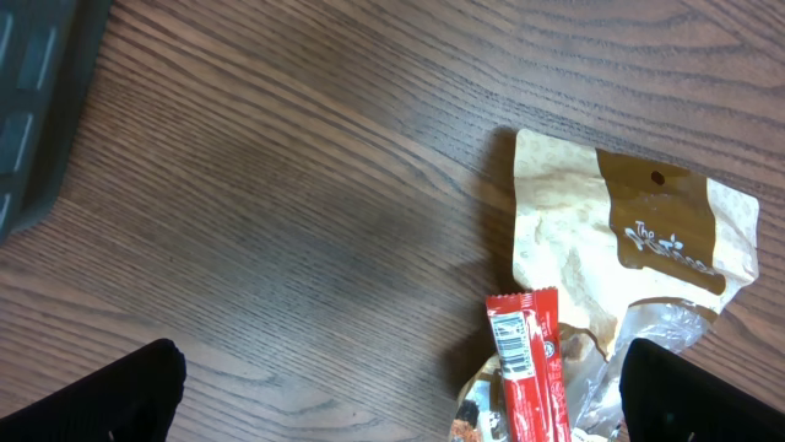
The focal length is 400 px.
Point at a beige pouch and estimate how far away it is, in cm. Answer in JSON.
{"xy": [635, 228], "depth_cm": 18.7}
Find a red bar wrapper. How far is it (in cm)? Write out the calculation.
Location: (524, 312)
Edges: (502, 370), (561, 365)
Apparent size = sqrt((561 - 502)^2 + (370 - 365)^2) = 59 px
Real size: about 2.9 cm
Depth = focal length * real size / apparent size = 400 * 2.9 / 59 = 19.7 cm
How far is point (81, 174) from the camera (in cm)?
21.0
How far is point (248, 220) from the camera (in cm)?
21.9
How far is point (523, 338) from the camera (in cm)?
18.9
